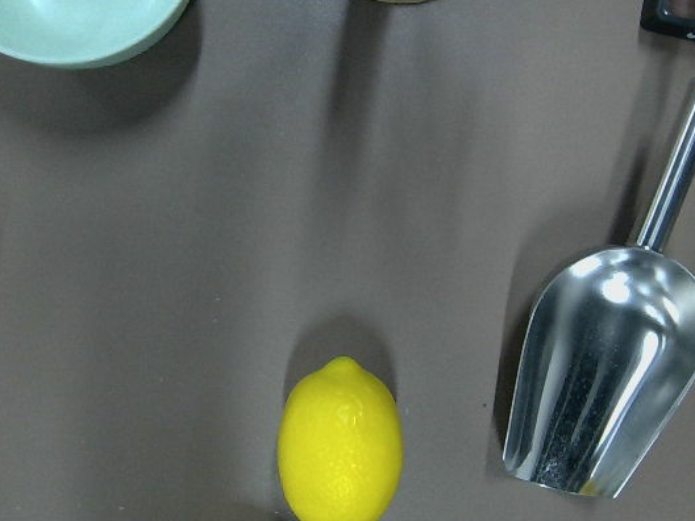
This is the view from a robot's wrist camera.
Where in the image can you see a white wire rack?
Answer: not in the image
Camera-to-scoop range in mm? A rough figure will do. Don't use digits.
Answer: three hundred thirty-six millimetres
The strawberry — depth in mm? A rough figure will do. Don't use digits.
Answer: no strawberry in view
